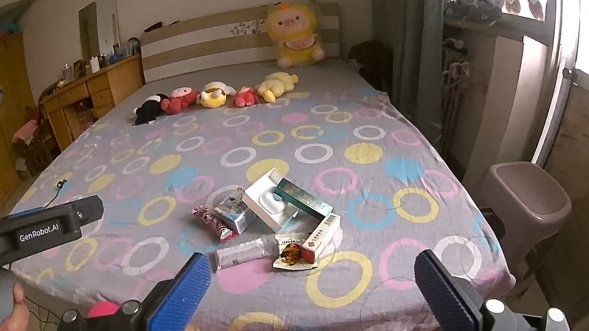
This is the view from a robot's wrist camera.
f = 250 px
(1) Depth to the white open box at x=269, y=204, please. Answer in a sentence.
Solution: That's 48.1 centimetres.
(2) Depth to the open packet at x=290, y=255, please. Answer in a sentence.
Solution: That's 41.6 centimetres.
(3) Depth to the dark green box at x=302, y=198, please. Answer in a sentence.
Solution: That's 49.3 centimetres.
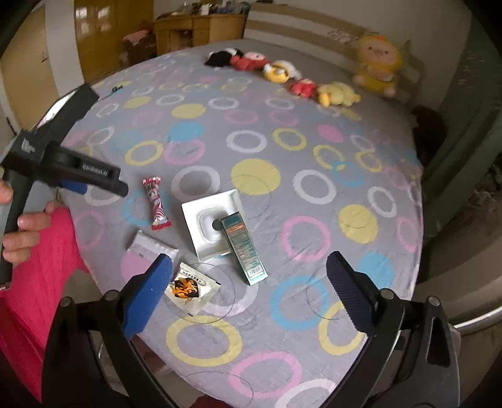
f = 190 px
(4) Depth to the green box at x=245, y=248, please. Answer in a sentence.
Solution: That's 30.1 centimetres.
